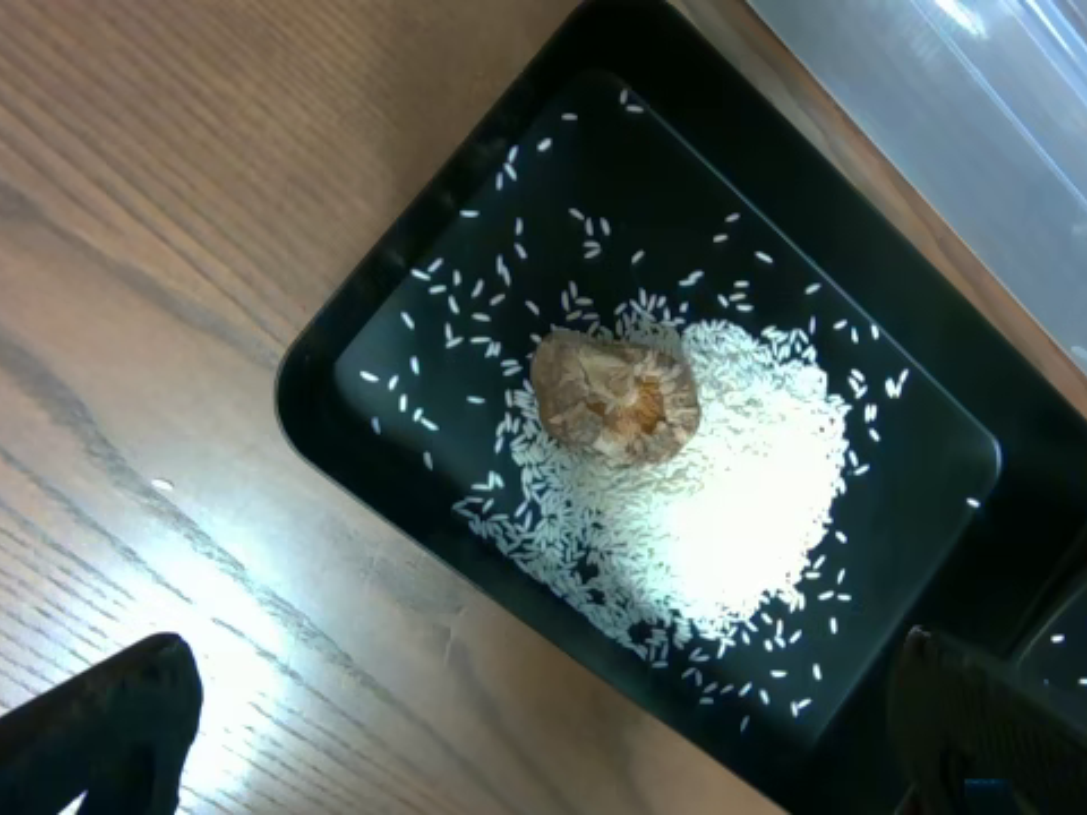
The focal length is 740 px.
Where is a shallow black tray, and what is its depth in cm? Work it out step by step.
Pixel: (952, 564)
Edges: (429, 188), (1013, 637)
Size in pixels = √((1013 - 429)² + (637 - 188)²) = 737 px
True size ≈ 28.2 cm
Depth = focal length · true size / size in pixels = 740 · 28.2 / 737 = 28.3 cm
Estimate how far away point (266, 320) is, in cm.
25.3
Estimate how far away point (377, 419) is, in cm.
26.0
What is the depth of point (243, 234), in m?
0.251
